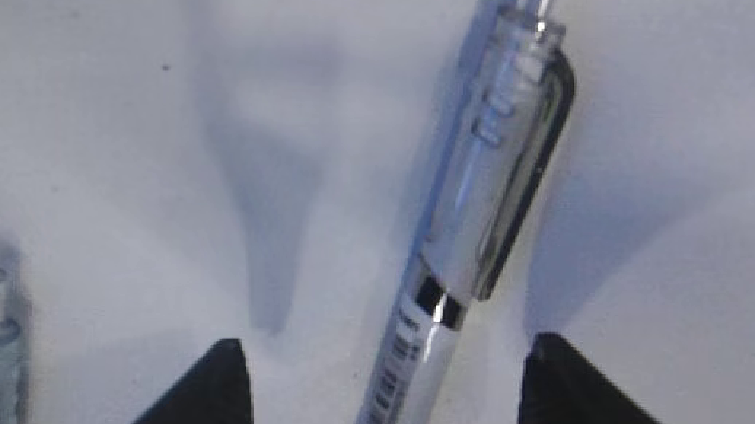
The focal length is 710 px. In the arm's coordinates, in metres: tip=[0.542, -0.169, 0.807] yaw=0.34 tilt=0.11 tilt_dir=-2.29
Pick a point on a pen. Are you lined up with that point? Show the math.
Pen: at (519, 92)
Where the gripper would land: (382, 344)
Offset right in the picture ~ 0.019 m
Offset up in the picture ~ 0.045 m
Picture right, in the arm's axes = (cos(yaw), sin(yaw)) = (cos(0.34), sin(0.34)) = (0.943, 0.333)
Picture up, in the arm's axes = (-sin(yaw), cos(yaw)) = (-0.333, 0.943)
Move = offset right * picture right + offset up * picture up = 0.019 * (0.943, 0.333) + 0.045 * (-0.333, 0.943) = (0.003, 0.049) m
Goal = tip + move = (0.542, -0.169) + (0.003, 0.049) = (0.545, -0.120) m
Length of the move = sqrt(0.003**2 + 0.049**2) = 0.049 m
Lined up (within 0.02 m)? 0.049 >= 0.02, so no
